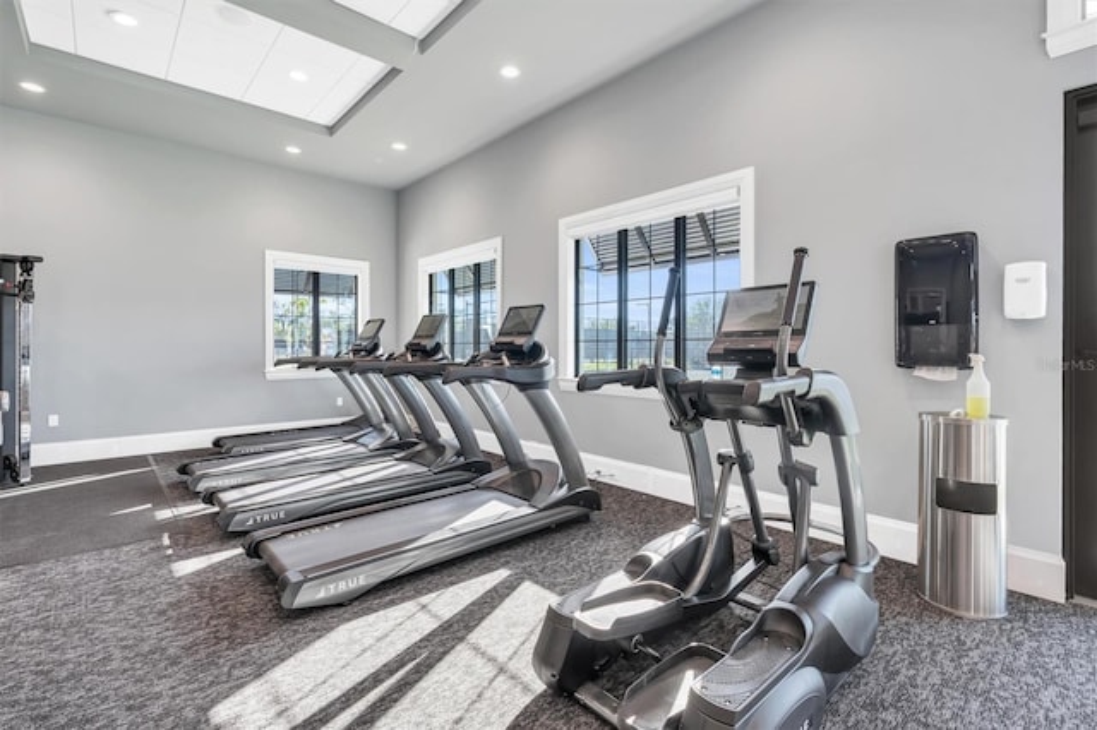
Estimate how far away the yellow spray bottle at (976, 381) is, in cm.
233.8
